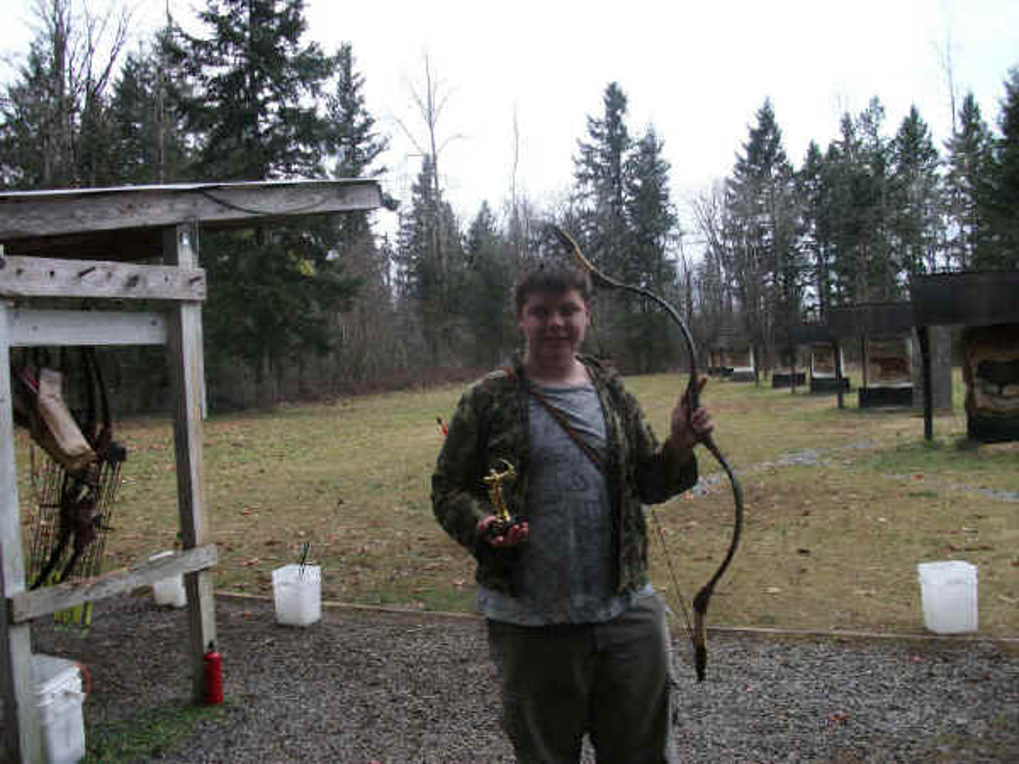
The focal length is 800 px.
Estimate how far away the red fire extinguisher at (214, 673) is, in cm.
403.5
